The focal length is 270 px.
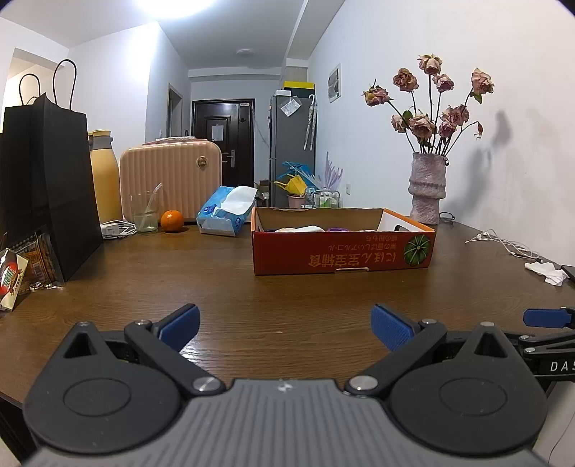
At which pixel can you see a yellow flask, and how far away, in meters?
[105, 176], 0.661 meters

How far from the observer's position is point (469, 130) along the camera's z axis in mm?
771

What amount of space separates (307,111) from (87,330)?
3433 mm

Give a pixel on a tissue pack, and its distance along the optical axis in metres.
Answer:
(226, 212), 0.596 metres

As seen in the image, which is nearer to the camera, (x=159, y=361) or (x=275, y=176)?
(x=159, y=361)

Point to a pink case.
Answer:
[169,176]

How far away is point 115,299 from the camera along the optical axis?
31.4 centimetres

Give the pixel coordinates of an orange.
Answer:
(171, 220)

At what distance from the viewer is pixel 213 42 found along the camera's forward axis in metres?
2.956

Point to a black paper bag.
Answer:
(47, 187)

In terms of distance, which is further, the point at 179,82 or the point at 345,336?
the point at 179,82

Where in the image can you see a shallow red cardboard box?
(343, 253)

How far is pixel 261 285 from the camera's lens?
0.388m

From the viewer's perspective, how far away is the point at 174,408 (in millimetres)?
47

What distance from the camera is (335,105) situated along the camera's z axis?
2.362 m

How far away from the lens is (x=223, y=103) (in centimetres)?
445.3

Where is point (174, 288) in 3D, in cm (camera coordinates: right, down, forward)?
(-16.4, 7.0, 36.3)

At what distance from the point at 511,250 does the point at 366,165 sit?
138.3 centimetres

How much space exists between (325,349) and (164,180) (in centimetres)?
63.6

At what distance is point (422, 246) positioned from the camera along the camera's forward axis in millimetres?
434

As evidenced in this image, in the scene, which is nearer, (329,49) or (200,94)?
(329,49)

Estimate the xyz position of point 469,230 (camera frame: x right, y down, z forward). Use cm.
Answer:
(61.2, -3.2, 74.5)

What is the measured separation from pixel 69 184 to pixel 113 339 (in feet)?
1.613
